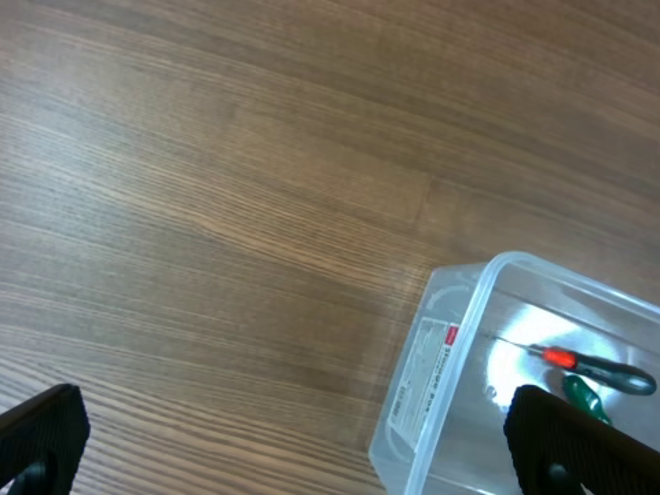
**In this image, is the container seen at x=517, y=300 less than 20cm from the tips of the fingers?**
no

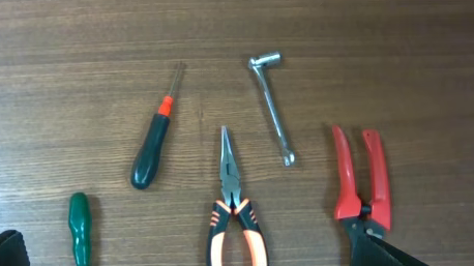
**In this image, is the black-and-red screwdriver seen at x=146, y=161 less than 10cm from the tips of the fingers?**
no

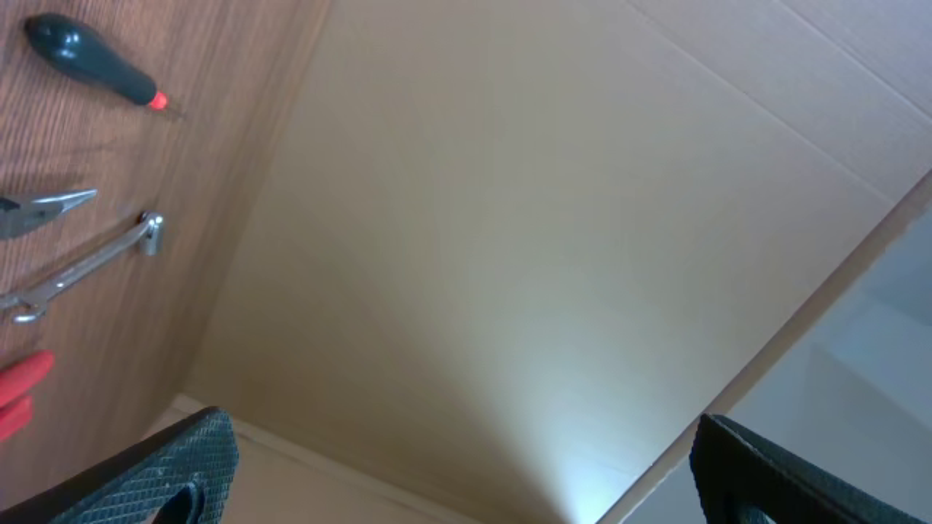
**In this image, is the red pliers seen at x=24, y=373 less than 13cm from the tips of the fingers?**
no

